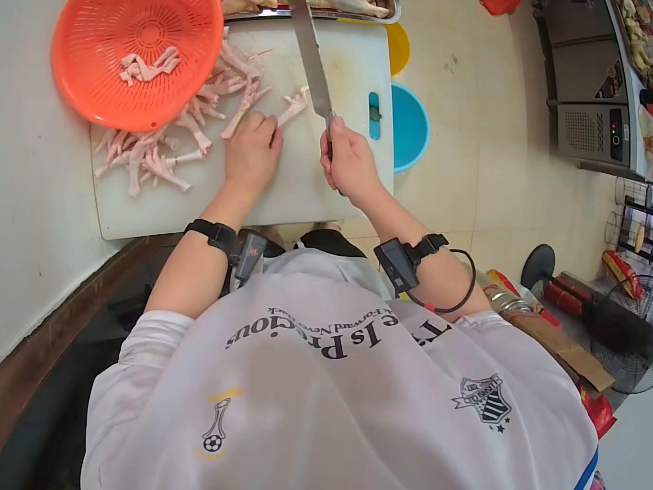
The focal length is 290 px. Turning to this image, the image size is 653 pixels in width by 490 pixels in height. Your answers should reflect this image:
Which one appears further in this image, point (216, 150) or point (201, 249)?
point (216, 150)

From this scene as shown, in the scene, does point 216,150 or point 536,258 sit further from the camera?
point 536,258

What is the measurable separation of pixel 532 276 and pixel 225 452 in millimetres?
2575

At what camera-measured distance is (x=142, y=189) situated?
461 millimetres

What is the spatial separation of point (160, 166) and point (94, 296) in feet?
0.956

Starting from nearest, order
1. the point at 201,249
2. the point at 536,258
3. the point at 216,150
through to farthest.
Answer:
the point at 201,249 < the point at 216,150 < the point at 536,258

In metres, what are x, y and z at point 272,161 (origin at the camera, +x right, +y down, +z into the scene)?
(-0.086, -0.134, 0.454)

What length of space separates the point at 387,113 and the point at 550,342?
109.7 cm

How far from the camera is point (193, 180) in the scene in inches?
19.26

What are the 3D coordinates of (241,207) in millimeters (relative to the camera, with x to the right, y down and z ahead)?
(-123, -55, 412)

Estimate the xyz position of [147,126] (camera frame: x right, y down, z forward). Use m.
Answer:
(-0.278, -0.188, 0.371)

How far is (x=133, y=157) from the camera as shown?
409mm

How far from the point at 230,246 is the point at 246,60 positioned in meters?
0.347

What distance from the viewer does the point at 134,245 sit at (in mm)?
644

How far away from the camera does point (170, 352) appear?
0.245 meters

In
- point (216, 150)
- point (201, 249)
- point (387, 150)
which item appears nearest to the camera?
point (201, 249)

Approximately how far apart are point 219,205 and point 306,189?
0.177 metres

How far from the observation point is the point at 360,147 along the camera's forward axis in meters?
0.399

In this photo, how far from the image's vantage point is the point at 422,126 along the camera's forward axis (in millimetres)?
1072

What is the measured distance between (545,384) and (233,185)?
464 millimetres

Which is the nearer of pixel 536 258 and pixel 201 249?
pixel 201 249

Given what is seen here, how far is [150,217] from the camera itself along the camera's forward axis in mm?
488

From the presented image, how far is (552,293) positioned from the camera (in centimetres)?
199.9
